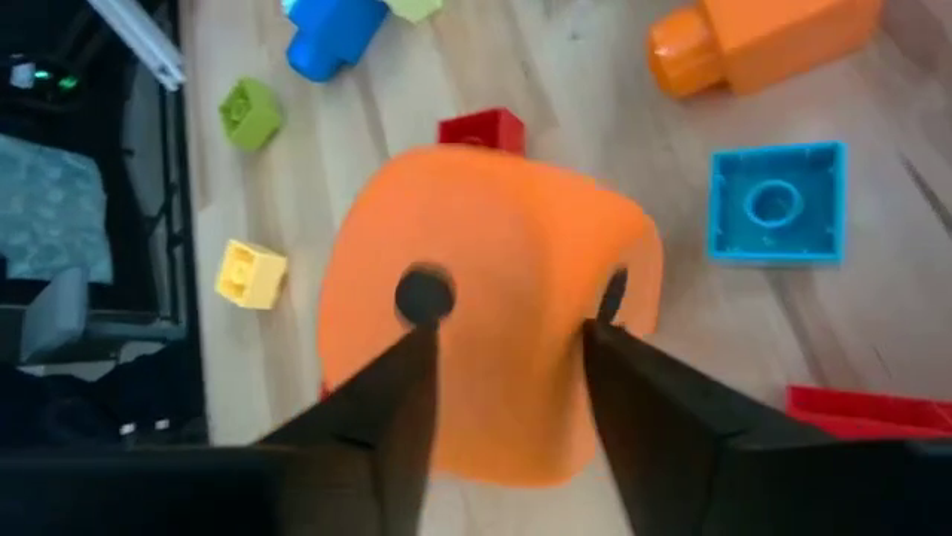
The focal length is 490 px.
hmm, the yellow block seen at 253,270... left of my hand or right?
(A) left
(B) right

A

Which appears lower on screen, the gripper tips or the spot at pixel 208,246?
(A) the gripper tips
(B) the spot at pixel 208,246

A

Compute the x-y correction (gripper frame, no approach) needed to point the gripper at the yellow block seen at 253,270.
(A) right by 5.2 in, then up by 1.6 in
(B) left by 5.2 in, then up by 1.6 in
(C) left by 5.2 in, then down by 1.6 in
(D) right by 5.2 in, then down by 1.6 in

C

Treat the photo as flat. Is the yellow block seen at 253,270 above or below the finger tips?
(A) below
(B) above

B

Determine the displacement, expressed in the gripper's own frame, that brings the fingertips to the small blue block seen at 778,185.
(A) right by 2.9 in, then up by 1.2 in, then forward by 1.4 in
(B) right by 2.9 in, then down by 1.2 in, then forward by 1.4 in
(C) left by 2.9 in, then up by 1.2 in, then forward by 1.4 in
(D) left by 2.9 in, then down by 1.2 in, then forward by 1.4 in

A

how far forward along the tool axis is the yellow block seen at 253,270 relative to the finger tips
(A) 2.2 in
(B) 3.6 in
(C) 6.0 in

C

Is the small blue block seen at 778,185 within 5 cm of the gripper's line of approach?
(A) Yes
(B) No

B

